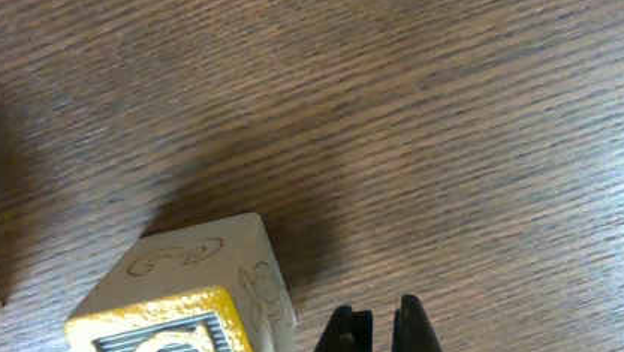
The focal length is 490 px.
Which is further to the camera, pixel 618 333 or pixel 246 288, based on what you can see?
pixel 618 333

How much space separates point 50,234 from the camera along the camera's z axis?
115 mm

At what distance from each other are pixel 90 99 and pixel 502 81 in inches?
3.32

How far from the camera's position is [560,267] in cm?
10.8

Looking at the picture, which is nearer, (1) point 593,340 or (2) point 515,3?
(2) point 515,3

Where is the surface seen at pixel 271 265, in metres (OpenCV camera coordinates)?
(-0.008, 0.019, 0.107)

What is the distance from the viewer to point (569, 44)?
3.60 inches

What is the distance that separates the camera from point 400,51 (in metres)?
0.095

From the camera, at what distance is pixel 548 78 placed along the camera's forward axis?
9.4cm

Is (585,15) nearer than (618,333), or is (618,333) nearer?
(585,15)

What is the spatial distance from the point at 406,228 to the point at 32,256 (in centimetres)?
8.5

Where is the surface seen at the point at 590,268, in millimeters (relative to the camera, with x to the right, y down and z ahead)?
(65, 22, 107)

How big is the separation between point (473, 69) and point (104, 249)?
3.55 inches

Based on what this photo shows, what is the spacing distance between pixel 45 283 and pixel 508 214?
107 millimetres

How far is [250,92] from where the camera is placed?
0.101 metres

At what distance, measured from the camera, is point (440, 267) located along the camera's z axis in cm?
11.0

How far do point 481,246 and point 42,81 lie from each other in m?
0.099

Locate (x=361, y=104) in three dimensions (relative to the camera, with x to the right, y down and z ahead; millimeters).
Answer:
(10, -15, 99)

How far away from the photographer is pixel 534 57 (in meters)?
0.093

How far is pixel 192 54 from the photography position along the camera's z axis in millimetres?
99
